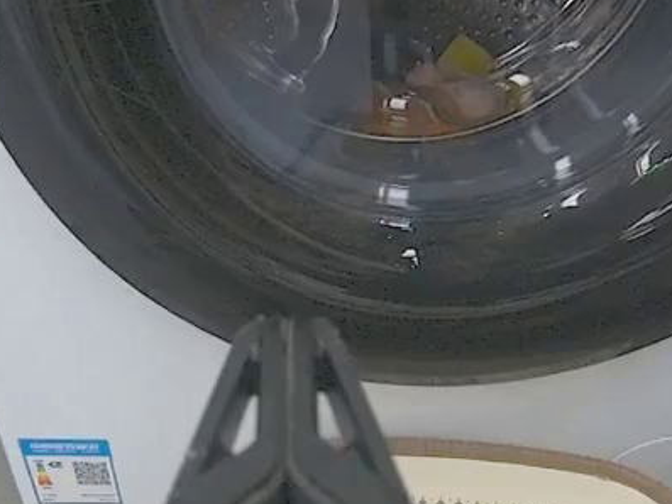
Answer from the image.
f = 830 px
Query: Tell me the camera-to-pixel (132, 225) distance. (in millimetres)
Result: 459
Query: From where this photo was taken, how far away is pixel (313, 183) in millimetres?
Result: 496
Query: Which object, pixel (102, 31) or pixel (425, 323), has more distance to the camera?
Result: pixel (425, 323)
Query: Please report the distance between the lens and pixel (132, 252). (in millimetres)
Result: 466
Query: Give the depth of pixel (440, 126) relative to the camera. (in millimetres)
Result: 497
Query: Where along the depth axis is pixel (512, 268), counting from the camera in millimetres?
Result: 476
